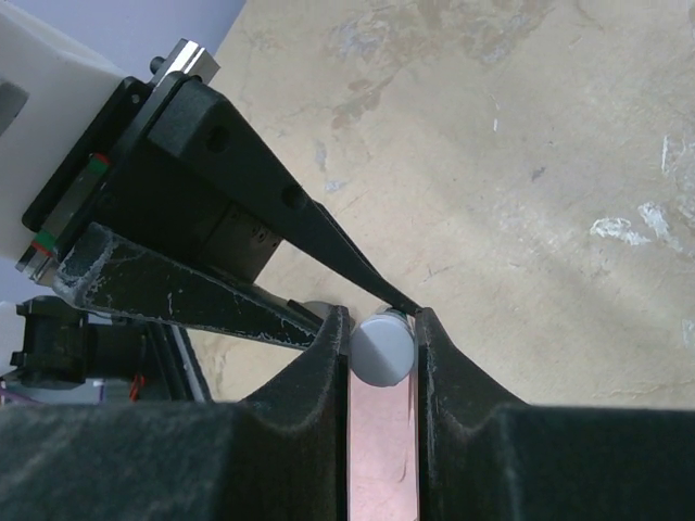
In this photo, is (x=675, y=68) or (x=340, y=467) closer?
(x=340, y=467)

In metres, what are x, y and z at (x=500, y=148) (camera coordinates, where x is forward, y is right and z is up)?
(0.329, 0.109, 0.080)

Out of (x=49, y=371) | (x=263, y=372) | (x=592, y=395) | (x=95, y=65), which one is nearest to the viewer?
(x=95, y=65)

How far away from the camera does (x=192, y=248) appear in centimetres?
16.4

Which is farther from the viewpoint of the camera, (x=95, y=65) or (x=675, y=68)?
(x=675, y=68)

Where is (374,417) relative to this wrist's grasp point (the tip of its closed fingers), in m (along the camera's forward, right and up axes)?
(0.209, 0.009, -0.091)

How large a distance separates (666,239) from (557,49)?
0.153 metres

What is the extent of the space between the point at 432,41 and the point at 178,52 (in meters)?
0.303

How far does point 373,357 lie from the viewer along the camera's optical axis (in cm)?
14.0

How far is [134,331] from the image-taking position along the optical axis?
574mm

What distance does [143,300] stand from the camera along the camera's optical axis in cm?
13.8

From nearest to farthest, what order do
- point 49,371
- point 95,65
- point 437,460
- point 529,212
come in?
point 437,460
point 95,65
point 529,212
point 49,371

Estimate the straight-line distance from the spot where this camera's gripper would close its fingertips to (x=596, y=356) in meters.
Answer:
0.177

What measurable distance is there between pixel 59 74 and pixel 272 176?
0.190 ft

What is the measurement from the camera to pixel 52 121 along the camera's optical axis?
0.123m

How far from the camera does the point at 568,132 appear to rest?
0.976 feet

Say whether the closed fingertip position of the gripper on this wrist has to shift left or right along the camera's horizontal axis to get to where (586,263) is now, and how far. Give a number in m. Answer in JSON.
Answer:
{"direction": "right", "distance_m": 0.134}

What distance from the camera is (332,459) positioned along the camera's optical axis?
97 millimetres

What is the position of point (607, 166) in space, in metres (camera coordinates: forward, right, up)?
(0.276, 0.160, 0.058)

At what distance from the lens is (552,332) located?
0.922ft

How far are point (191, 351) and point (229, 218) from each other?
41.2 centimetres

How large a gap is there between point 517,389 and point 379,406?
4.33 inches

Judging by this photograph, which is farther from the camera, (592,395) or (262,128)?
(262,128)

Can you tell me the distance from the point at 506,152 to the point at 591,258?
0.323 feet

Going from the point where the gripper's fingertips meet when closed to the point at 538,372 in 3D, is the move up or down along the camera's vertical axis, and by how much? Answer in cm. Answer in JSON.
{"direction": "down", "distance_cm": 4.2}

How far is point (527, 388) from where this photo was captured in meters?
0.285

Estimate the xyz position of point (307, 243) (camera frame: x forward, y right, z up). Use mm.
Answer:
(164, -13, 6)
